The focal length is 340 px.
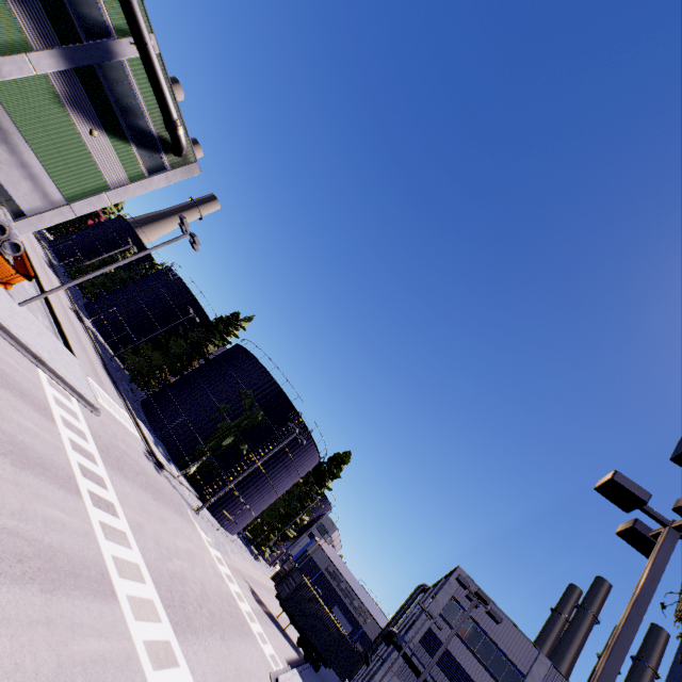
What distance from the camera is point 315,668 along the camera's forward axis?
29.5 m

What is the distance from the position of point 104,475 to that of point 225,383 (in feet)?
70.7

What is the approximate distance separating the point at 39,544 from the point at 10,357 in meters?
9.11

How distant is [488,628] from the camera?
2942 centimetres

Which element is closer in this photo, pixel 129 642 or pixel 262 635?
pixel 129 642

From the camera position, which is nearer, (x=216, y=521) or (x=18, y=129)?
(x=18, y=129)

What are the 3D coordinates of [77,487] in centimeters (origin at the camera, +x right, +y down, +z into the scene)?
(-919, 511, 1188)

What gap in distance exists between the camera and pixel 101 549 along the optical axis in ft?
35.3

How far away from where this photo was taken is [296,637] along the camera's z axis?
110ft

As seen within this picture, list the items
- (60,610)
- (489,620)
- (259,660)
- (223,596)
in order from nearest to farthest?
(60,610), (259,660), (223,596), (489,620)

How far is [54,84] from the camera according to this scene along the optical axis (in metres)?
20.9

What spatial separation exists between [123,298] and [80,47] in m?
31.5

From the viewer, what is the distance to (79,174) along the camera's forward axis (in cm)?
2395

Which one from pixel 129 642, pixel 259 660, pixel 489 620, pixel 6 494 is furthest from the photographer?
pixel 489 620

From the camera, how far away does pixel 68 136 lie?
74.0 ft

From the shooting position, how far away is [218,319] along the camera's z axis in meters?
44.9

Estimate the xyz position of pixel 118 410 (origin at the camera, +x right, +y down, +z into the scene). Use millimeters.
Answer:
(-16666, 5236, 25578)

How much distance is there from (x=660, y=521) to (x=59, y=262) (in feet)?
229

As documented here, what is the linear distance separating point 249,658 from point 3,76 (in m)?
34.1

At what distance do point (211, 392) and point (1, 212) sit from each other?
841 inches

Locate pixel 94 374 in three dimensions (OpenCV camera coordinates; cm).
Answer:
(-1867, 254, 2581)

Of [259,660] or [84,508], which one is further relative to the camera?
[259,660]

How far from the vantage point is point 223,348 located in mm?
51062
